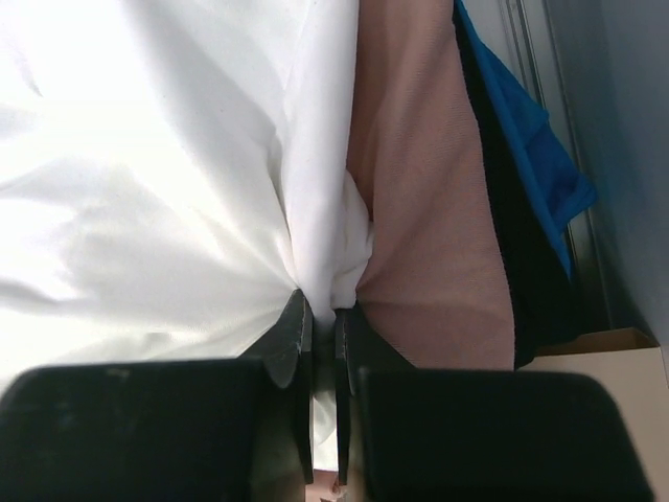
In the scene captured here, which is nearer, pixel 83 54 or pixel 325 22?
pixel 325 22

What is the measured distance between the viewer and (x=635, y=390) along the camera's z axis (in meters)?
0.16

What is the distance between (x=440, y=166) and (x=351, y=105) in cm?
3.4

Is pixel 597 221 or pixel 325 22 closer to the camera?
pixel 325 22

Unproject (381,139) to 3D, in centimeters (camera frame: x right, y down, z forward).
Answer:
(1.4, -3.5, 12.9)

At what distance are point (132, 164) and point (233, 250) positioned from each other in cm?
5.8

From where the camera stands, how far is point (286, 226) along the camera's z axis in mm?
140

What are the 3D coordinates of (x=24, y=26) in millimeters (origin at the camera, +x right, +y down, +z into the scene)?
(-124, -89, 162)

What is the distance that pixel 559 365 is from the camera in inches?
6.78

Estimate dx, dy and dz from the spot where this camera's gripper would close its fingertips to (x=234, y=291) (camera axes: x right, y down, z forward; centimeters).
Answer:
(-3.5, -0.3, 0.2)

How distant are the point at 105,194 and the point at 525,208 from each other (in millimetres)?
167

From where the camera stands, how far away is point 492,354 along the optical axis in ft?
0.44

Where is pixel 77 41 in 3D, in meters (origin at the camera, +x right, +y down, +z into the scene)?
(-0.101, -0.082, 0.158)

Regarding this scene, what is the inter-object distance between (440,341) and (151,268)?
0.374 ft

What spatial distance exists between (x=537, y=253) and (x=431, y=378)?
0.14 metres

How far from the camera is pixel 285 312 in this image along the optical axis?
113 millimetres

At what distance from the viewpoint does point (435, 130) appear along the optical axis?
128 mm

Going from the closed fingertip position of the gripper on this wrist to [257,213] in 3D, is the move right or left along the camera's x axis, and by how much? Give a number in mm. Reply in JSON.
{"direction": "left", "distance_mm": 25}

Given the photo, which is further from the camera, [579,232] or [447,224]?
[579,232]

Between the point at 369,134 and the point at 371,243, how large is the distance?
3.5 cm

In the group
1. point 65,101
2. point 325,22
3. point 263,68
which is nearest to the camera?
point 325,22

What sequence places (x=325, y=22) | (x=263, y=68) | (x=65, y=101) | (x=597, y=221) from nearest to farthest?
(x=325, y=22), (x=263, y=68), (x=65, y=101), (x=597, y=221)

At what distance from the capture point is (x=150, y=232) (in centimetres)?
16.4

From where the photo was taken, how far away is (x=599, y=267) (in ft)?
0.68

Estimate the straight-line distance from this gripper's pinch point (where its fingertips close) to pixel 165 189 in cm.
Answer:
7.8

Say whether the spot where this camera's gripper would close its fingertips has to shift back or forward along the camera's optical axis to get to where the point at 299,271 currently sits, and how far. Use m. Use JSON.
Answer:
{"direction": "back", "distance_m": 0.022}

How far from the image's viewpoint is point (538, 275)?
6.24 inches
